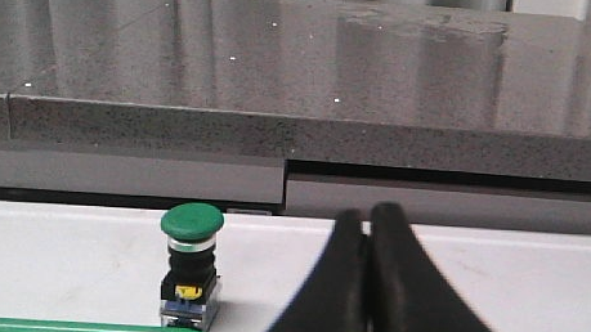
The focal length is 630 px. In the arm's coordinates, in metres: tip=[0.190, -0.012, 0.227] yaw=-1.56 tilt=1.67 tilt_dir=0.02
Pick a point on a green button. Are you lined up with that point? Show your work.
Green button: at (191, 221)
Where the gripper would land if it went straight down: below the image
Offset right in the image ≈ -0.103 m
Offset up in the image ≈ 0.255 m
Image right, in the arm's axes = (cos(yaw), sin(yaw)) = (cos(-1.56), sin(-1.56)) = (0.011, -1.000)
Image up, in the arm's axes = (-sin(yaw), cos(yaw)) = (1.000, 0.011)
Move = offset right × image right + offset up × image up = -0.103 × (0.011, -1.000) + 0.255 × (1.000, 0.011) = (0.254, 0.106) m
Target = tip + move = (0.190, -0.012) + (0.254, 0.106) = (0.444, 0.094) m
Length of the move = √(0.254² + 0.106²) = 0.275 m
Lined up (within 0.02 m)? 0.275 ≥ 0.02, so no
